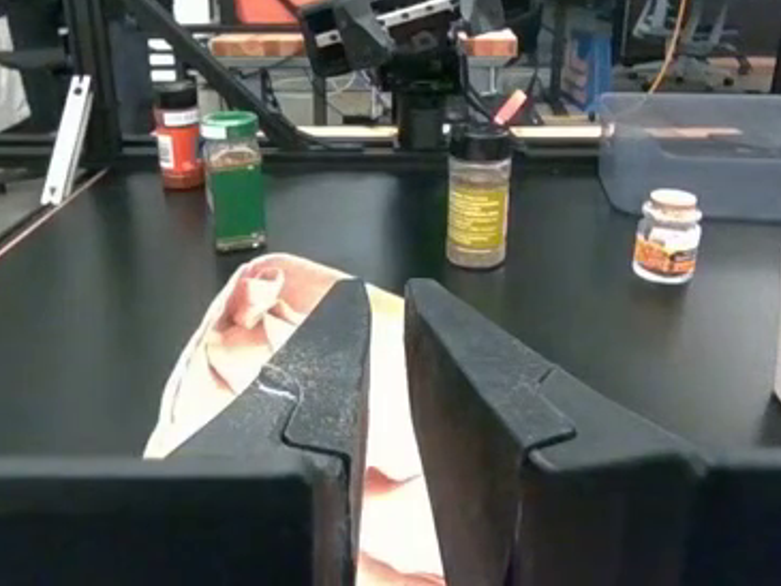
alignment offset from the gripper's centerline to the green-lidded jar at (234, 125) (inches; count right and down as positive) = -3, 3
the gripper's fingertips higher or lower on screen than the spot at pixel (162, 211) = lower
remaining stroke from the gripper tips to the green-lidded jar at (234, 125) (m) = 0.43
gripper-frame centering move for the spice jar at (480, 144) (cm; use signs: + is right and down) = 10, 9
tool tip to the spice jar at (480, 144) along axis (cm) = 39
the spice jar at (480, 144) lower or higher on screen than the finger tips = higher
